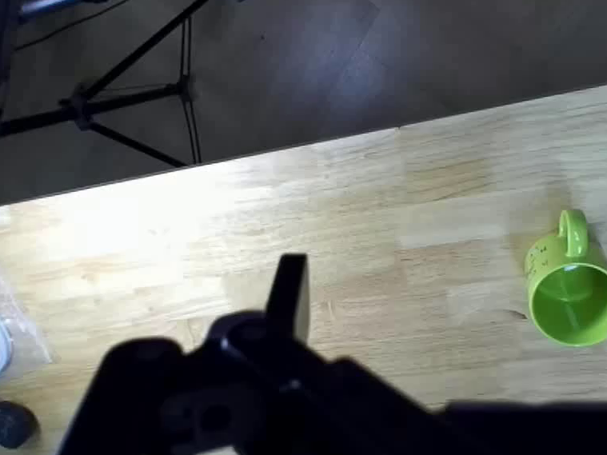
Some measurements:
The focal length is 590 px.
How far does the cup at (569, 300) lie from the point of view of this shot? It's 60.4 cm away.
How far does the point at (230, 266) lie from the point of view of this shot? It's 73.5 cm away.
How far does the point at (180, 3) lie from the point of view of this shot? It's 142.6 cm away.
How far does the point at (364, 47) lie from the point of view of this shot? It's 131.6 cm away.
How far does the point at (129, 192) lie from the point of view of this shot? It's 74.4 cm away.
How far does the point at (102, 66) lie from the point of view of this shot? It's 154.2 cm away.
